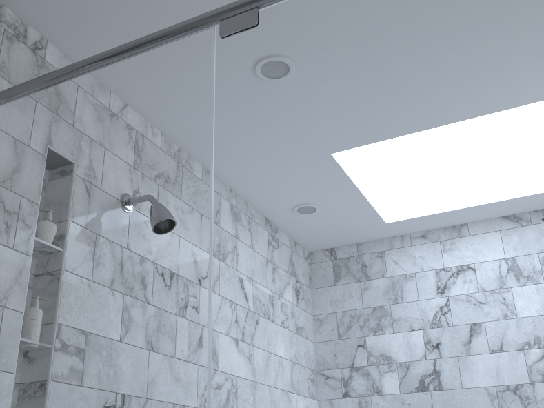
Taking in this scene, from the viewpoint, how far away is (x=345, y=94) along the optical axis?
5588 mm

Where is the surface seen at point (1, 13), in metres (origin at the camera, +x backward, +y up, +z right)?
(-1.81, 0.57, -0.81)

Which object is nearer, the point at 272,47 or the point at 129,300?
the point at 129,300

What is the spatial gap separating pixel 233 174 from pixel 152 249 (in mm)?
1195

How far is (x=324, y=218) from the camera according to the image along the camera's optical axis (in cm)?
610

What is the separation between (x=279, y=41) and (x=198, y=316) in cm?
258

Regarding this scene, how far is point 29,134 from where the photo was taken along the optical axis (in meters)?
5.49

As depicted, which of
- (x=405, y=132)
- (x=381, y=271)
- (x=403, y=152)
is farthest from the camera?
(x=381, y=271)

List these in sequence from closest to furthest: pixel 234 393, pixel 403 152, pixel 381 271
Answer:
pixel 403 152 < pixel 234 393 < pixel 381 271

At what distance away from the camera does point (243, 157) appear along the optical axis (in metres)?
5.90

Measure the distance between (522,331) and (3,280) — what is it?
4251 mm

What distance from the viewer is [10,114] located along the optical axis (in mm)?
5553

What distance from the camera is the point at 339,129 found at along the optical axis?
5.68 meters

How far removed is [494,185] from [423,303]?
1312mm

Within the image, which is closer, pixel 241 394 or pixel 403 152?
pixel 403 152

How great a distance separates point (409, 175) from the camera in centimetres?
624

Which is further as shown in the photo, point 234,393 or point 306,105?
point 306,105

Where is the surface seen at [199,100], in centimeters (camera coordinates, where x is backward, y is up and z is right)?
(-583, 99, -69)

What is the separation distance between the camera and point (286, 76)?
222 inches

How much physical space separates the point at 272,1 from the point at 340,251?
5.05m

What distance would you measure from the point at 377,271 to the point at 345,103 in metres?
1.67

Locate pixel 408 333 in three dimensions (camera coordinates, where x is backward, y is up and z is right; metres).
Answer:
(-5.52, -1.17, 1.23)

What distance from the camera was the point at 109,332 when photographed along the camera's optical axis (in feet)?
15.3
